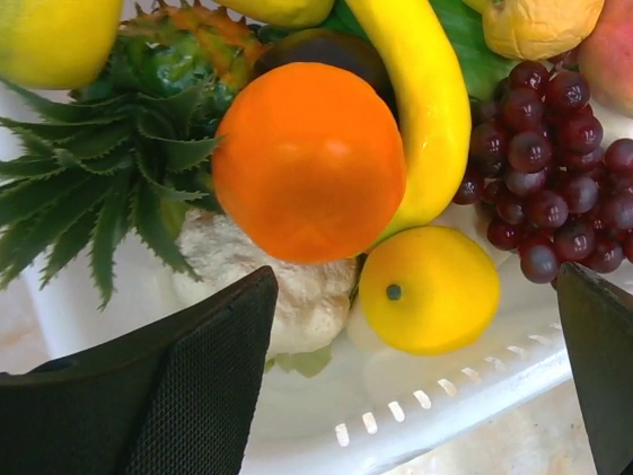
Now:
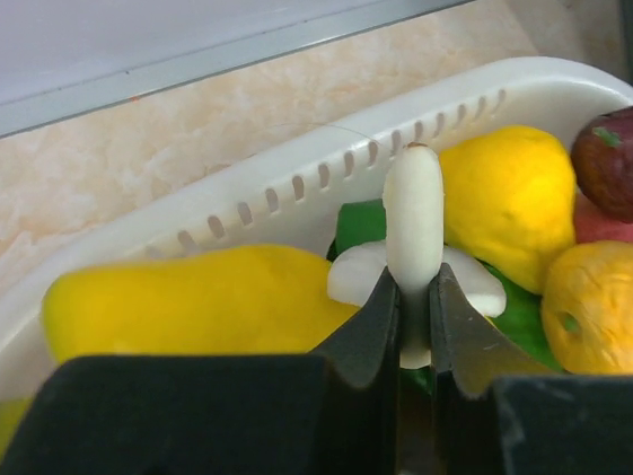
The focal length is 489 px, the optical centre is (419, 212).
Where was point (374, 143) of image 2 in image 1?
out of view
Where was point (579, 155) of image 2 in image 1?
out of view
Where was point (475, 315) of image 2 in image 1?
on the gripper
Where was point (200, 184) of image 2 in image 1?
out of view
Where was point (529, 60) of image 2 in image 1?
out of view
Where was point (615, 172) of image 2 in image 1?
out of view
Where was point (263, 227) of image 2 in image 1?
out of view
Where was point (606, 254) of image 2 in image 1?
out of view
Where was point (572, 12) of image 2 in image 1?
out of view
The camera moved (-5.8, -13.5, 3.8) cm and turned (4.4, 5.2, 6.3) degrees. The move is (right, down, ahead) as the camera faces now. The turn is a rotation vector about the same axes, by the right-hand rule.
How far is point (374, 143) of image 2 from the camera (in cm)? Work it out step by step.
Same point in image 1: out of view, so can't triangulate
Depth ≈ 21.1 cm
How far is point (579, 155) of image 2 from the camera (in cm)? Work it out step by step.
Same point in image 1: out of view, so can't triangulate
Depth ≈ 23.0 cm
